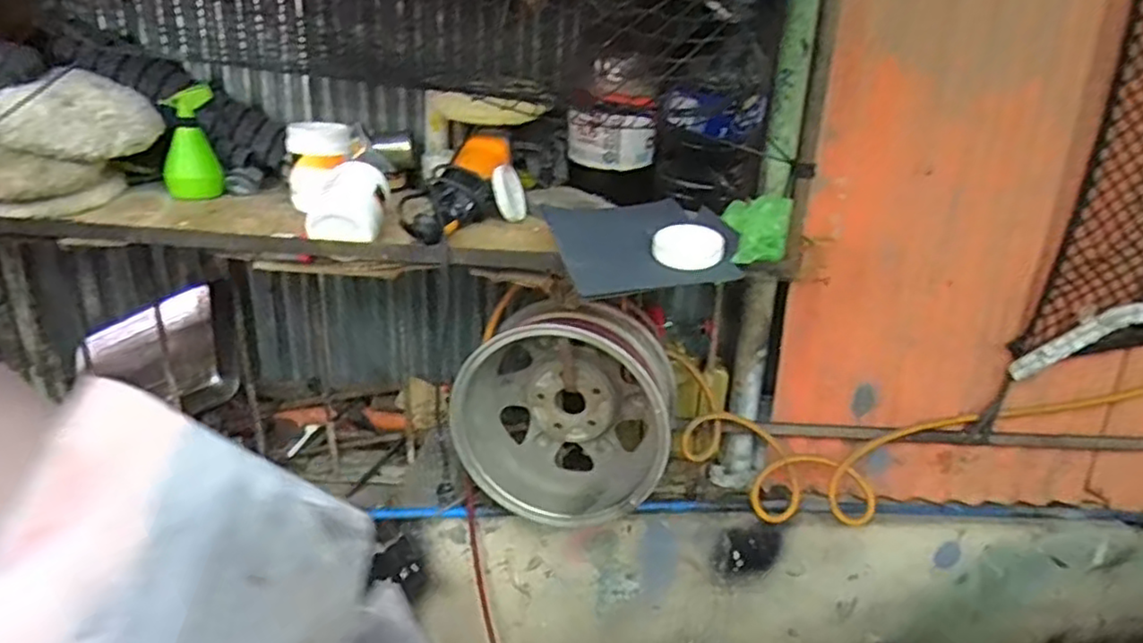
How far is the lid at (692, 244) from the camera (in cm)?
95.9
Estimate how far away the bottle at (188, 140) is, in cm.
115.7
